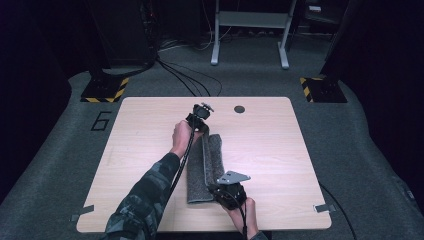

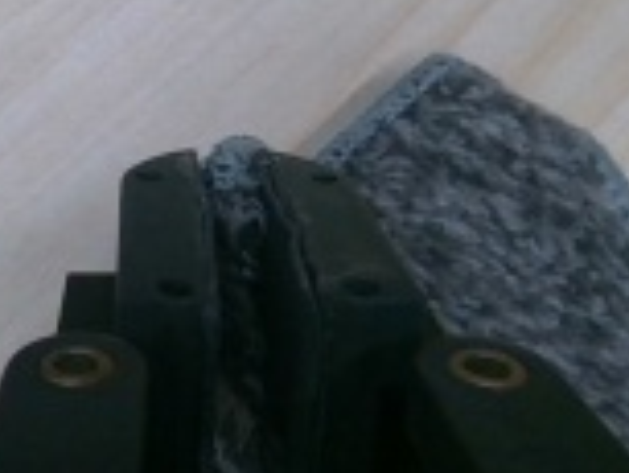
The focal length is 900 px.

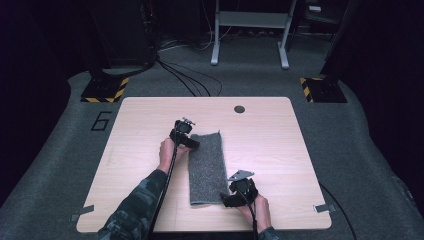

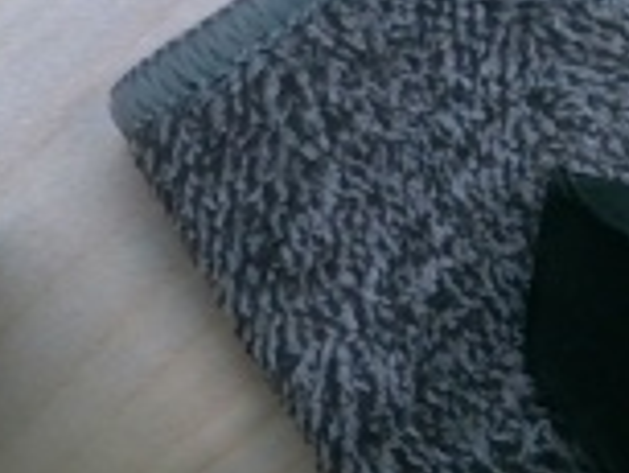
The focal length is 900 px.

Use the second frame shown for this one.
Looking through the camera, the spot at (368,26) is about 17.3 cm away.
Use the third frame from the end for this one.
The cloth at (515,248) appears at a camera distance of 15.9 cm.
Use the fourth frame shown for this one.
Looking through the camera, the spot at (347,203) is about 9.6 cm away.
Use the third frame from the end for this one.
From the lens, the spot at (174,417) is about 8.2 cm away.
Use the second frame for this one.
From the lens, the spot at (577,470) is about 6.7 cm away.
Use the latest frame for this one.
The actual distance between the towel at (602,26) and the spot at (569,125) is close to 1.3 cm.
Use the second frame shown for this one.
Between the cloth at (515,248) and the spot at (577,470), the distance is 9.4 cm.
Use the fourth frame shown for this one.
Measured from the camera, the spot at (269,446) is 10.7 cm away.
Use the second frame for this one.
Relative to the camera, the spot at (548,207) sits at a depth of 16.0 cm.
